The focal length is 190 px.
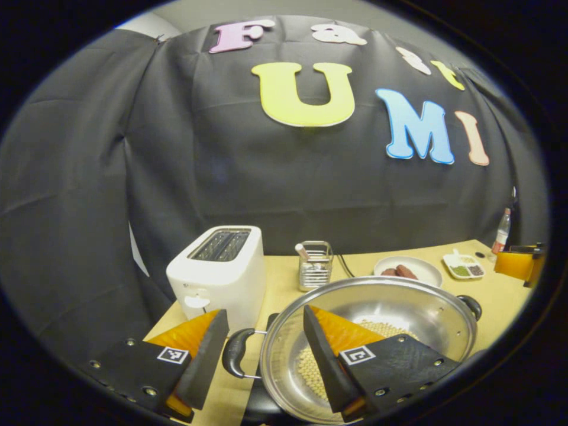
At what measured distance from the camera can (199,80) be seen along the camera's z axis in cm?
48.4

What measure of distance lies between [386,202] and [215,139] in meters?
0.635

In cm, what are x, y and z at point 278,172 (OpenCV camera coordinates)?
(-1.6, -14.4, 58.0)

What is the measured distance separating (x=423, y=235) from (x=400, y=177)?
12.00 inches

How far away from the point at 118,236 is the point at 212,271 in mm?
512

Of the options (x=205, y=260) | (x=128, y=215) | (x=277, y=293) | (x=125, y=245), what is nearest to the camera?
(x=205, y=260)

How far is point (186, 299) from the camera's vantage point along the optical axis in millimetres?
222

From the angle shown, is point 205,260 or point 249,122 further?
point 249,122

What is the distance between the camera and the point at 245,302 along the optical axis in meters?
0.259

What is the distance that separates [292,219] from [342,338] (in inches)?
21.26

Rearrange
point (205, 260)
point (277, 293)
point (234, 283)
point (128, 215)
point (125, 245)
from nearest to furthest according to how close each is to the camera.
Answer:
point (234, 283) < point (205, 260) < point (277, 293) < point (125, 245) < point (128, 215)

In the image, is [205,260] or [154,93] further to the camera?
[154,93]

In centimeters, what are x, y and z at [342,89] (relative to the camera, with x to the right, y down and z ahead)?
(21.6, -48.5, 49.9)

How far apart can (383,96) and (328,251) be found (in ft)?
2.159

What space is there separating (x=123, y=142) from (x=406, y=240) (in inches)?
46.99

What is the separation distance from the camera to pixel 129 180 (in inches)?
20.39

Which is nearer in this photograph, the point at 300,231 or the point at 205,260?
the point at 205,260

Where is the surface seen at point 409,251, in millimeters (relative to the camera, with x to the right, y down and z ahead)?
(493, 163, 608)

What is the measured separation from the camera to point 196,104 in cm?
51.1

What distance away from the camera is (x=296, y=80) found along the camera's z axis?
1.639 ft

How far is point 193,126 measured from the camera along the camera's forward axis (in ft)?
1.750

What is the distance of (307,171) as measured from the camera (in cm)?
58.1

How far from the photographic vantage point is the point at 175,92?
0.484 meters
